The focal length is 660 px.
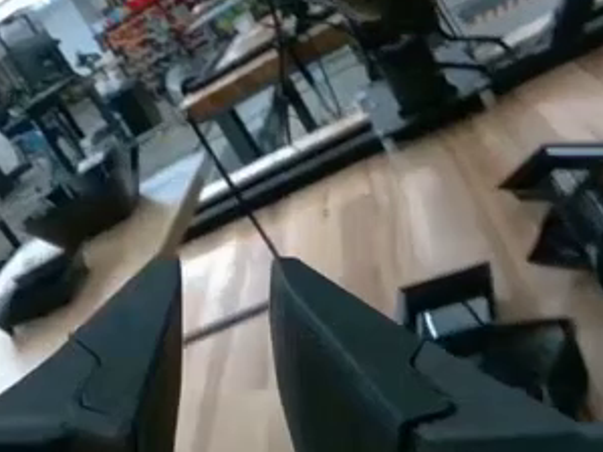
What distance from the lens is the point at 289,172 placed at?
2.833 ft

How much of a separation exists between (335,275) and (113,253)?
242mm

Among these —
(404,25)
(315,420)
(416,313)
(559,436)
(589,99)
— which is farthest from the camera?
(404,25)

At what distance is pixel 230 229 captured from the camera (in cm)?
85.2

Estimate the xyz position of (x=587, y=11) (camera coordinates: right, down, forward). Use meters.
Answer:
(0.305, -0.235, 0.760)

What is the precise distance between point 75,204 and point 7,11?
5075 millimetres

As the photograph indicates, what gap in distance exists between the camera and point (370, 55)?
0.765m

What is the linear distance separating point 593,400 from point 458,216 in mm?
258

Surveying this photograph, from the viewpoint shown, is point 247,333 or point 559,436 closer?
point 559,436

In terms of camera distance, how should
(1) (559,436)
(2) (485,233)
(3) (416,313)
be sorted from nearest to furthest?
(1) (559,436), (3) (416,313), (2) (485,233)

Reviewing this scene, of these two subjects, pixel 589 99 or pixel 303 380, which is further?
pixel 589 99

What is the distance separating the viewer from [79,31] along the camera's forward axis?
4.784 m

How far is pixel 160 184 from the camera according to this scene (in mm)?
519

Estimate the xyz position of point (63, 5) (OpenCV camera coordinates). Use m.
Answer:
(-1.842, -1.721, 4.748)

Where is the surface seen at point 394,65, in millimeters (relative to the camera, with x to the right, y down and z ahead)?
(102, -184, 768)

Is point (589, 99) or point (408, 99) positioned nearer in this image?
point (589, 99)

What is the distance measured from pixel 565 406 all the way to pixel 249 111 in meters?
2.186

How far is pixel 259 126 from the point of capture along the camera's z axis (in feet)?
7.810

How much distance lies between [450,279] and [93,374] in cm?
43.8

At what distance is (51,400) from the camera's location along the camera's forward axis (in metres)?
0.059

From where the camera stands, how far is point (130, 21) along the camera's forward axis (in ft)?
14.191

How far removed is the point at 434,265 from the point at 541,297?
0.107 metres

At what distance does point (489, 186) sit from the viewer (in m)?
0.608
